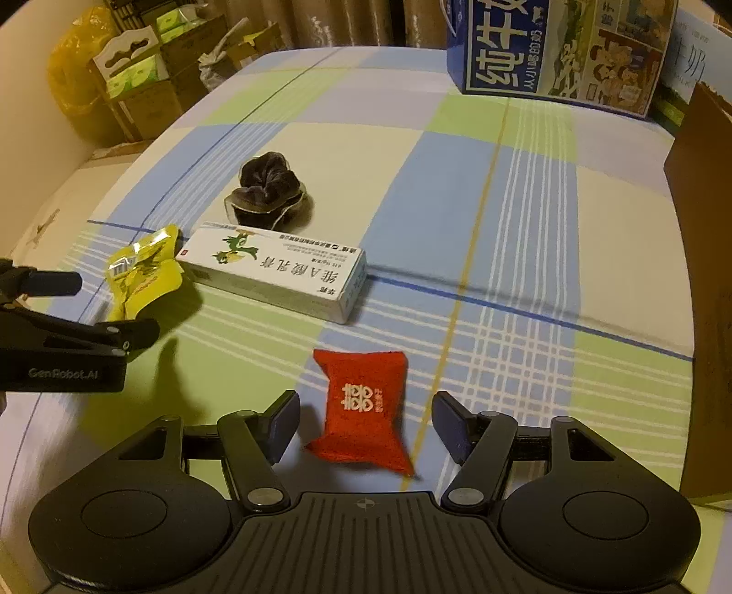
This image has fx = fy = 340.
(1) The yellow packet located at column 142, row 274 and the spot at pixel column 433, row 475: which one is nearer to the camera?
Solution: the spot at pixel column 433, row 475
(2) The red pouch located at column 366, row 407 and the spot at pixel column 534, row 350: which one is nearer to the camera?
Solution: the red pouch located at column 366, row 407
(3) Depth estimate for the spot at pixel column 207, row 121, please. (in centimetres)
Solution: 36.0cm
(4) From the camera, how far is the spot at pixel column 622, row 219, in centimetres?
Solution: 21.2cm
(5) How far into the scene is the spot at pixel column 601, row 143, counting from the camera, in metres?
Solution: 0.264m
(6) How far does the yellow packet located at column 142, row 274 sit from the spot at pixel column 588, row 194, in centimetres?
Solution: 35.5cm
